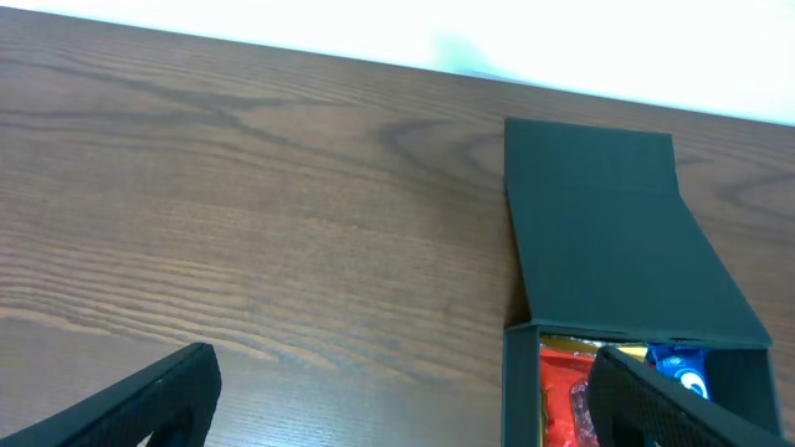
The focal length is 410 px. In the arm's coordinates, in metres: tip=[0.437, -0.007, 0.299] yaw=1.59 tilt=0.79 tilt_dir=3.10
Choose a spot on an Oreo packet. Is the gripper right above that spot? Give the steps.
Oreo packet: at (677, 359)
Spot straight below the gripper: (378, 364)
Gap right in the picture ≈ 0.272 m
Gap up in the picture ≈ 0.006 m
Picture right, in the arm's axes = (cos(yaw), sin(yaw)) = (cos(1.59), sin(1.59)) = (-0.019, 1.000)
Picture up, in the arm's axes = (-sin(yaw), cos(yaw)) = (-1.000, -0.019)
Move = gap right × picture right + gap up × picture up = 0.272 × (-0.019, 1.000) + 0.006 × (-1.000, -0.019) = (-0.011, 0.272) m
Target = tip + move = (0.437, -0.007) + (-0.011, 0.272) = (0.426, 0.265) m
Distance to move = √((-0.011)² + 0.272²) = 0.272 m
Lined up (within 0.02 m)? 0.272 ≥ 0.02, so no
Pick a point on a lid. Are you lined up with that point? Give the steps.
Lid: at (627, 278)
Spot straight below the gripper: (378, 364)
Gap right in the picture ≈ 0.223 m
Gap up in the picture ≈ 0.075 m
Picture right, in the arm's axes = (cos(yaw), sin(yaw)) = (cos(1.59), sin(1.59)) = (-0.019, 1.000)
Picture up, in the arm's axes = (-sin(yaw), cos(yaw)) = (-1.000, -0.019)
Move = gap right × picture right + gap up × picture up = 0.223 × (-0.019, 1.000) + 0.075 × (-1.000, -0.019) = (-0.079, 0.222) m
Target = tip + move = (0.437, -0.007) + (-0.079, 0.222) = (0.358, 0.215) m
Distance to move = √((-0.079)² + 0.222²) = 0.236 m
Lined up (within 0.02 m)? 0.236 ≥ 0.02, so no
